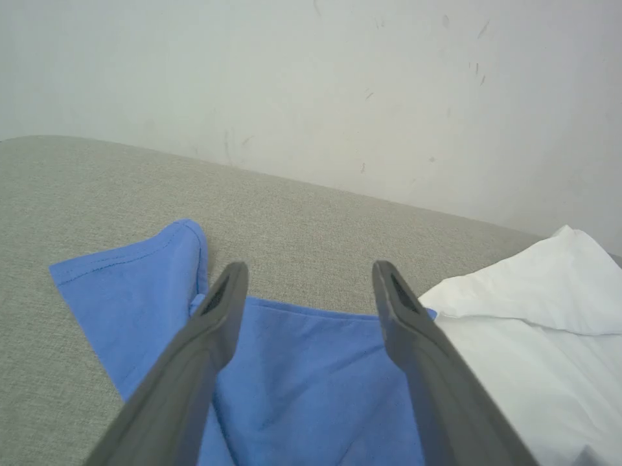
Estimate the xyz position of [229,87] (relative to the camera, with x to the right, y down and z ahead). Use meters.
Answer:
(-0.140, -0.251, 0.548)

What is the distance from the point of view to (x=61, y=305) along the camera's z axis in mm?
207

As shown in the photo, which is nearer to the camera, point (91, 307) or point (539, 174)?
point (91, 307)

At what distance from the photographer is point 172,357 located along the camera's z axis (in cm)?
6.9

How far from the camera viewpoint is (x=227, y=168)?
1.456ft

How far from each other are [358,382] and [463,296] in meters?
0.15

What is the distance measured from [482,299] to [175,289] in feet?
0.82

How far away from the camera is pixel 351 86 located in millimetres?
538

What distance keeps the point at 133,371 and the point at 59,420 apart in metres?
0.04

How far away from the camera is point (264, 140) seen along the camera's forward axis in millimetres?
598

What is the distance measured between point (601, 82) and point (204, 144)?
0.72 m

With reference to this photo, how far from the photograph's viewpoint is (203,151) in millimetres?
614

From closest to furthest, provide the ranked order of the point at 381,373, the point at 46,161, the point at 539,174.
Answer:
the point at 381,373
the point at 46,161
the point at 539,174

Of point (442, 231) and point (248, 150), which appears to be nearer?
point (442, 231)

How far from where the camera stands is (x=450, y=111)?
556 millimetres

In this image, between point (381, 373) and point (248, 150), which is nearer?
point (381, 373)

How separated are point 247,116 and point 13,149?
1.086 ft

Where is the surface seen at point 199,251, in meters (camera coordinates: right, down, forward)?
(-0.083, 0.014, 0.244)

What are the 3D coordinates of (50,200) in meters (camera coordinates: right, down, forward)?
(-0.242, -0.030, 0.299)

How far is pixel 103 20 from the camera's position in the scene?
1.625ft

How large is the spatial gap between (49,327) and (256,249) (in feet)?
0.49

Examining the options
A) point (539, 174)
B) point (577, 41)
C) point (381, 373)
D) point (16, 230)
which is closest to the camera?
point (381, 373)

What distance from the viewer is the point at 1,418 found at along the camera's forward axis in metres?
0.16
